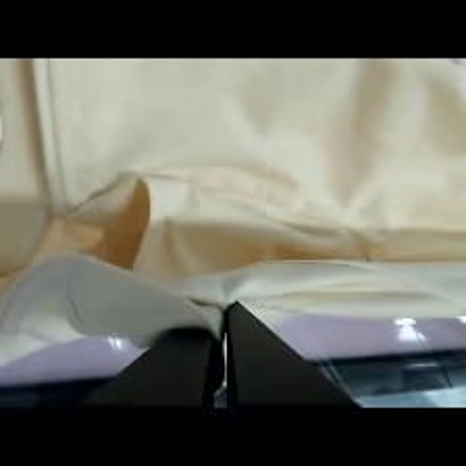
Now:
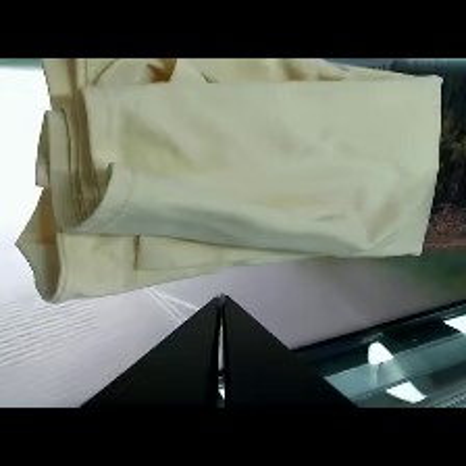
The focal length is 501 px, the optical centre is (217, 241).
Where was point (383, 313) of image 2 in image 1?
out of view
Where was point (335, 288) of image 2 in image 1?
out of view
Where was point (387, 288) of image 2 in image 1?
out of view
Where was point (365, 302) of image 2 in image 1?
out of view
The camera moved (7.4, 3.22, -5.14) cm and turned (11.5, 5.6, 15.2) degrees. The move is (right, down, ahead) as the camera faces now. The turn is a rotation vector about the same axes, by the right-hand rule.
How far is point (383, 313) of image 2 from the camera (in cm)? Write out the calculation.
In image 1: out of view, so can't triangulate
Depth by eye ≈ 49.1 cm
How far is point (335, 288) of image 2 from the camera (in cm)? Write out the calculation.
In image 1: out of view, so can't triangulate
Depth by eye ≈ 45.3 cm
